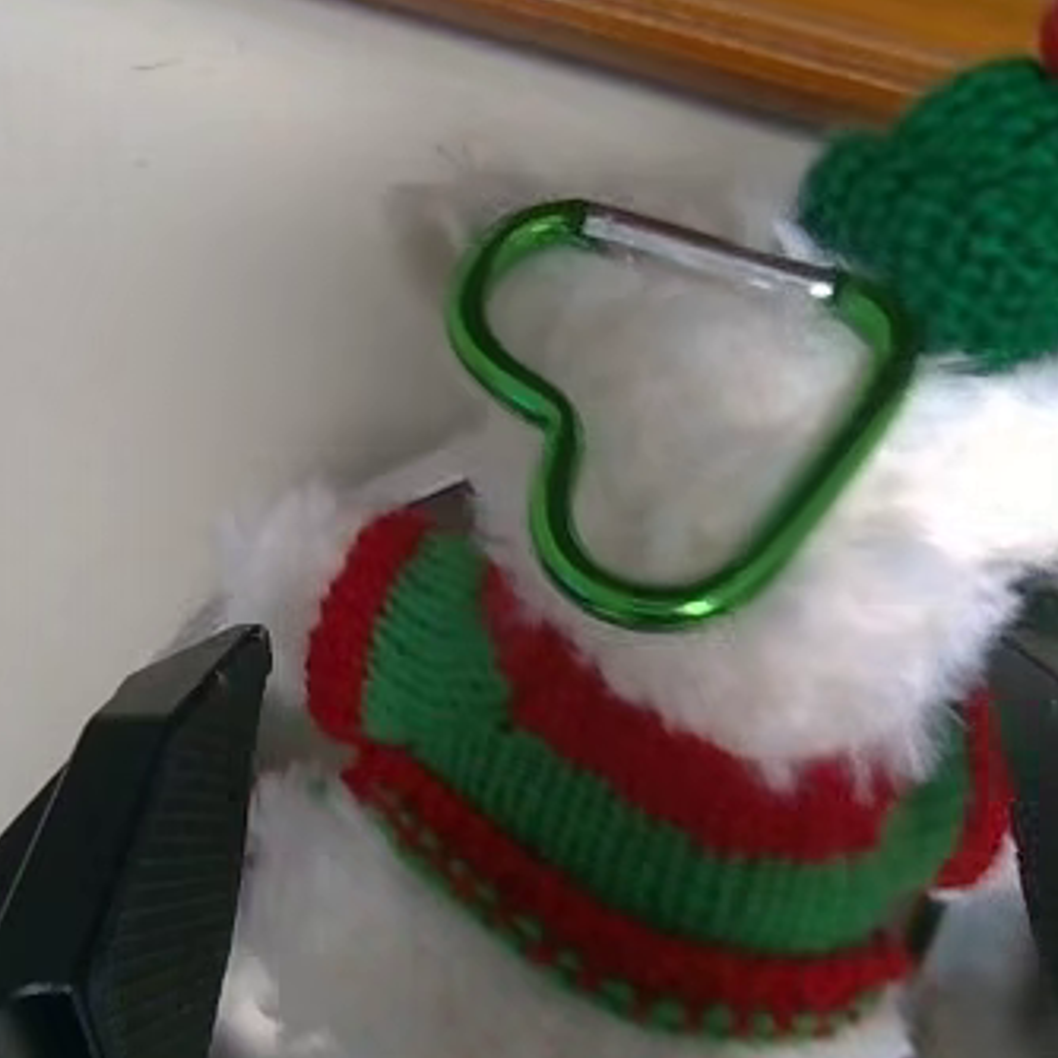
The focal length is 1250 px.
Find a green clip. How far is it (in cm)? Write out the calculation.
Position in the image: (549, 226)
Edges: (603, 617), (709, 239)
Size in the image = sqrt((709 - 603)**2 + (617 - 239)**2) = 393 px
True size ~ 3.5 cm
Distance from the camera = focal length * true size / size in the image = 1250 * 3.5 / 393 = 11.1 cm
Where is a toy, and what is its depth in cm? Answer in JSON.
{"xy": [606, 850], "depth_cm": 11.7}
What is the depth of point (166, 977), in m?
0.080
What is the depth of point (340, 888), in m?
0.130
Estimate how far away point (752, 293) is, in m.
0.106
